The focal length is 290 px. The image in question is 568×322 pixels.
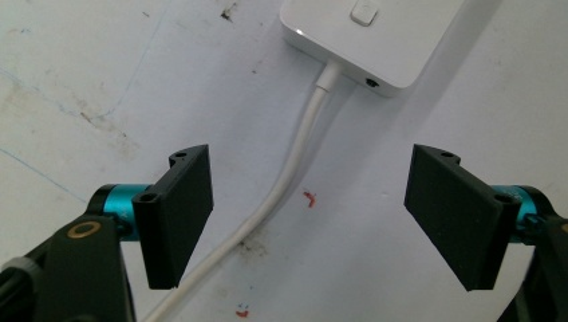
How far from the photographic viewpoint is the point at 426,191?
0.339 ft

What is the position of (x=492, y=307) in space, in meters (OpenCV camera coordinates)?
(0.135, 0.095, 0.187)

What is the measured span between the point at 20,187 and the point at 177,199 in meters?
0.219

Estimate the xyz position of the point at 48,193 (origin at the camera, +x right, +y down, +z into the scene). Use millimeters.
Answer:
(-177, 25, 217)

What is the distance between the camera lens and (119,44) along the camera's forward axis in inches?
8.05

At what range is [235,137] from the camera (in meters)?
0.199

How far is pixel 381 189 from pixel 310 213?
4.9 cm

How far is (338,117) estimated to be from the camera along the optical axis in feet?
0.625

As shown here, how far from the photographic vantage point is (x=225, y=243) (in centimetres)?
20.0

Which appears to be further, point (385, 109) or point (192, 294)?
point (192, 294)

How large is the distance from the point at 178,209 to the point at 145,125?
146 millimetres

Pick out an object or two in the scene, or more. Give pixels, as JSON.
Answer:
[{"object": "switch button", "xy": [365, 11]}]

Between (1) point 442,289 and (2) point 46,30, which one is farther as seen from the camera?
(2) point 46,30

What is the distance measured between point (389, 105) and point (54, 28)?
0.795 feet

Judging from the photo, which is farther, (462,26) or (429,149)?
(462,26)

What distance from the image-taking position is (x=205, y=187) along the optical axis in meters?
0.116

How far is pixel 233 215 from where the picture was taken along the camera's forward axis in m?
0.202

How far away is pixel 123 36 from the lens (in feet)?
0.669
